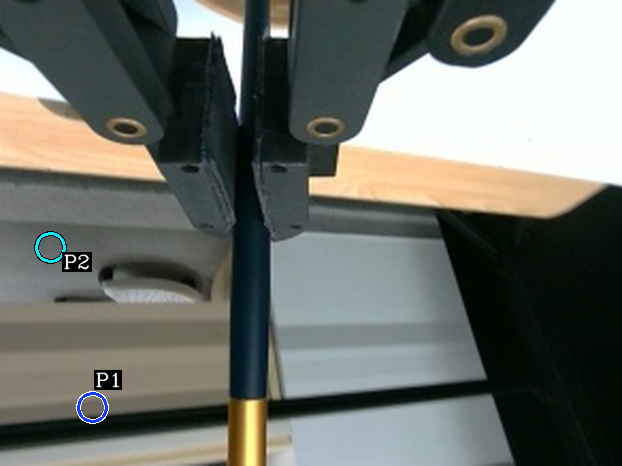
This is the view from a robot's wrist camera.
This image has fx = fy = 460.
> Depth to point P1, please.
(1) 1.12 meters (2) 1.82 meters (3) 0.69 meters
(1)
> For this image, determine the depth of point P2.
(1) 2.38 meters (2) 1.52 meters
(2)
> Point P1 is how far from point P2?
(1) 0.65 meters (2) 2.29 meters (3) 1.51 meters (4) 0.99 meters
(1)
